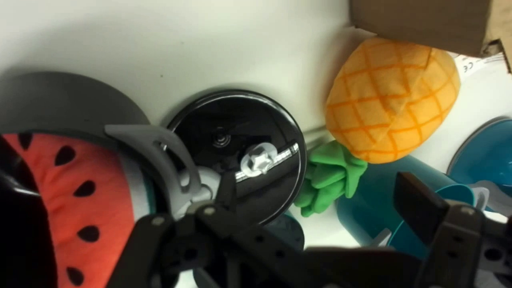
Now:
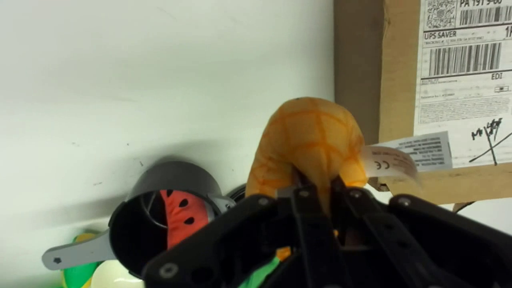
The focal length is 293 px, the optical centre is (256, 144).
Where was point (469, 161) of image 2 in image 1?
out of view
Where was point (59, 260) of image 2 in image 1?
out of view
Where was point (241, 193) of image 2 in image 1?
[186, 119]
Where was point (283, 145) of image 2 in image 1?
moved
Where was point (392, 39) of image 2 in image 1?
out of view
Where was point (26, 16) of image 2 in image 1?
out of view
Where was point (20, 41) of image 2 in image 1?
out of view
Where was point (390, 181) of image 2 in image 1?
[492, 36]
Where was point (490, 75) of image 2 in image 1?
out of view
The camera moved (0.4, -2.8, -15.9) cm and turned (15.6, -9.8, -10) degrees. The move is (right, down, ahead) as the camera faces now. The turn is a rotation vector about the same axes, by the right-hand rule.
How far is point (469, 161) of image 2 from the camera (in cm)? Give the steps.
Same point in image 1: out of view, so can't triangulate
Estimated depth ≈ 27.6 cm
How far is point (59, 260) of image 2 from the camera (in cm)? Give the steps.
Same point in image 1: out of view, so can't triangulate
Estimated depth ≈ 29.3 cm
